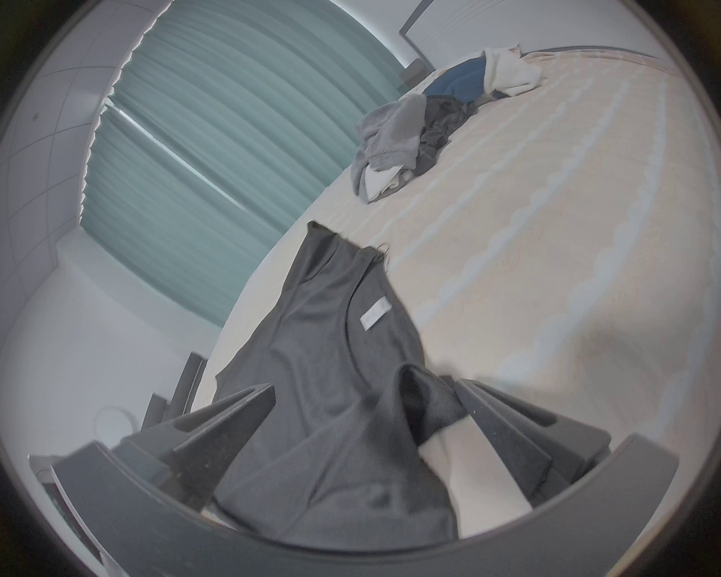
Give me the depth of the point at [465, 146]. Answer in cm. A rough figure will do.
Estimated at 24 cm.
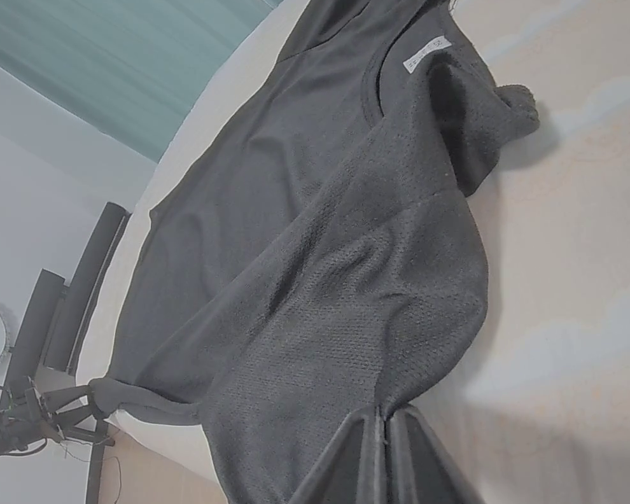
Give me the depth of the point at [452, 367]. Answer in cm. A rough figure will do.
Estimated at 10 cm.
